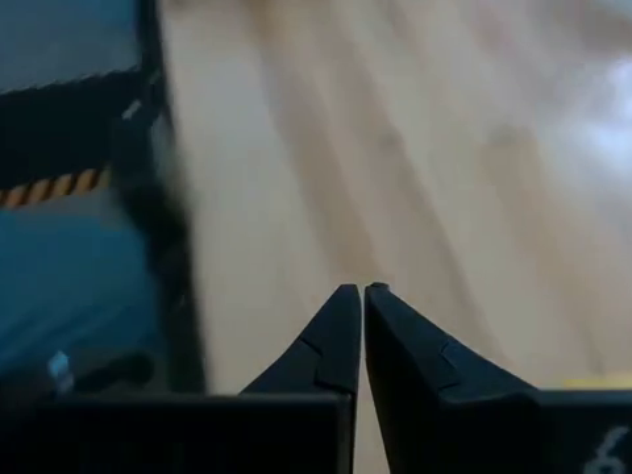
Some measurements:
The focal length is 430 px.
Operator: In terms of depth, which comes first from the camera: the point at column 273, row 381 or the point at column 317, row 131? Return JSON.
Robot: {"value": "point at column 273, row 381"}
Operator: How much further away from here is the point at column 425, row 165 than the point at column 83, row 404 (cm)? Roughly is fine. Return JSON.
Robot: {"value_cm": 24}
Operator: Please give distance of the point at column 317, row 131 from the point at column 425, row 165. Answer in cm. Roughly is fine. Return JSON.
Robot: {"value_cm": 7}
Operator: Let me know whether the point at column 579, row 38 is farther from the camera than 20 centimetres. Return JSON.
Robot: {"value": true}
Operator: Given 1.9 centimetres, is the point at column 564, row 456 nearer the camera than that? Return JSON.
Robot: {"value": false}
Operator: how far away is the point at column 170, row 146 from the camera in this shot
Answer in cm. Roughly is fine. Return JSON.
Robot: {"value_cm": 27}
